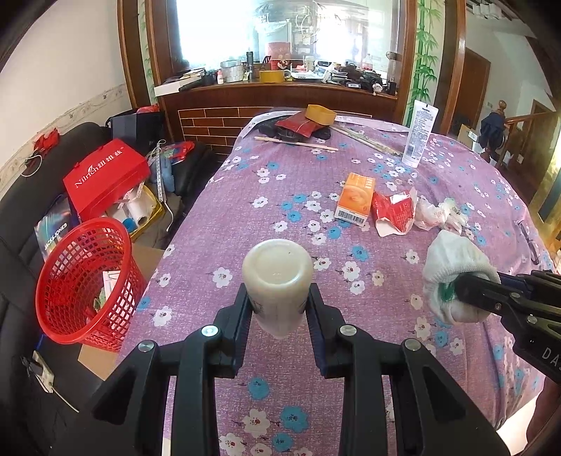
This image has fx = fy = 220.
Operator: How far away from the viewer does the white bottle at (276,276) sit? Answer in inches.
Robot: 3.3
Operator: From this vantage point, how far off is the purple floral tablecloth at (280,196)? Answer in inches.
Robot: 13.3
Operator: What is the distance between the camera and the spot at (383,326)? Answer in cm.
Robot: 19.4
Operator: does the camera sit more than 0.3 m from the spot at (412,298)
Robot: no
